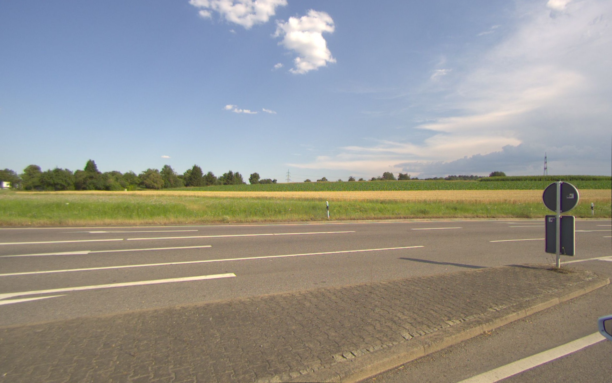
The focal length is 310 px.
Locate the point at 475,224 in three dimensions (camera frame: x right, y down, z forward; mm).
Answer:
(8545, 1481, 16010)

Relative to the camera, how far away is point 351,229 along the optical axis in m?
13.3

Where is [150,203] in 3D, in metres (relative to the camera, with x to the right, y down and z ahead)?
(-8.96, 0.53, 17.81)

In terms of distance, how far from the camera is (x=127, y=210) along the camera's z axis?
16898mm

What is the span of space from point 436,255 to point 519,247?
3.23 meters

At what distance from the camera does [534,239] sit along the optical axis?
1101cm

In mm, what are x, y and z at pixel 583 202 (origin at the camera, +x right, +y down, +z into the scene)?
(22483, 691, 25638)

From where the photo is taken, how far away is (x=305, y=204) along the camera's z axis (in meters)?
20.5

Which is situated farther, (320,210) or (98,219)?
(320,210)

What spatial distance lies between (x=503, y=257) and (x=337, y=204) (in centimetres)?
1379

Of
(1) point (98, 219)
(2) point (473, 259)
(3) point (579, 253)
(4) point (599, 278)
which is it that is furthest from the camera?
(1) point (98, 219)

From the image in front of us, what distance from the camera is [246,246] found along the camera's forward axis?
8734mm

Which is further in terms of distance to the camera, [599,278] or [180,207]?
[180,207]

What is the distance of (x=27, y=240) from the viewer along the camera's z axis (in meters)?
9.10

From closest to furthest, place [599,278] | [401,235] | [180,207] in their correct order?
[599,278], [401,235], [180,207]

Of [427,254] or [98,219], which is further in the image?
[98,219]

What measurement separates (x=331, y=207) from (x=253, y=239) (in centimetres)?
1100

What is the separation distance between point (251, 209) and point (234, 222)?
3515 millimetres

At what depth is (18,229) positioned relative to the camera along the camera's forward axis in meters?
11.6

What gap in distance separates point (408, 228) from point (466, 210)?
30.9 feet

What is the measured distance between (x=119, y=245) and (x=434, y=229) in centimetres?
1175

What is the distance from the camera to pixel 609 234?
12.7m

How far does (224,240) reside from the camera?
9.71 metres
